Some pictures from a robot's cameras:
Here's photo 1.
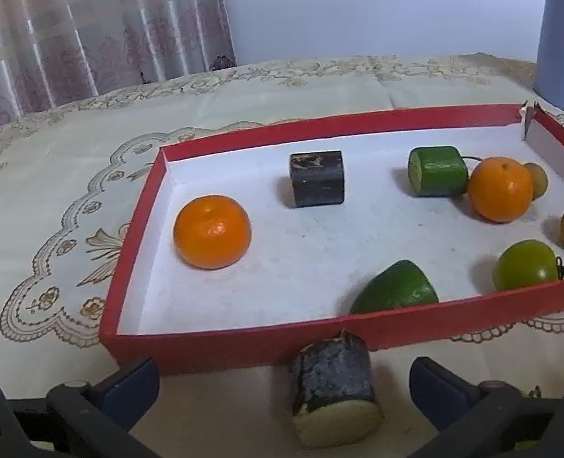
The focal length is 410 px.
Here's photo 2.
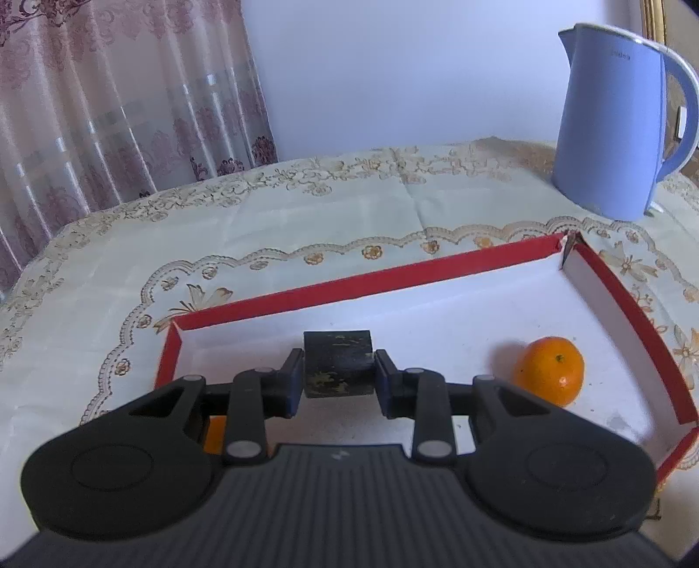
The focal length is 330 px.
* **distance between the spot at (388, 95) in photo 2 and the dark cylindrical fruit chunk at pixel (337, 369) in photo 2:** 39.0 inches
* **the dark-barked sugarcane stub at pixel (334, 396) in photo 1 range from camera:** 5.2 inches
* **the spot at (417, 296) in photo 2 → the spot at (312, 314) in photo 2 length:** 2.9 inches
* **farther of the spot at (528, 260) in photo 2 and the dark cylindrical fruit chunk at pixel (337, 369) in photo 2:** the spot at (528, 260) in photo 2
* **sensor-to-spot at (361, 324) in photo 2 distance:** 8.6 inches
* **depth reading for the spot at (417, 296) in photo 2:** 8.7 inches
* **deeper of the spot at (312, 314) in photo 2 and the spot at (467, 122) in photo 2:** the spot at (467, 122) in photo 2
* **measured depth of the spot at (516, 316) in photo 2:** 8.0 inches
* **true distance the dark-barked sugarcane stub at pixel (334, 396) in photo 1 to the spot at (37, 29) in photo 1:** 39.6 inches
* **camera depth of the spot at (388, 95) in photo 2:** 35.6 inches
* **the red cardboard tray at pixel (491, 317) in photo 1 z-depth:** 6.6 inches
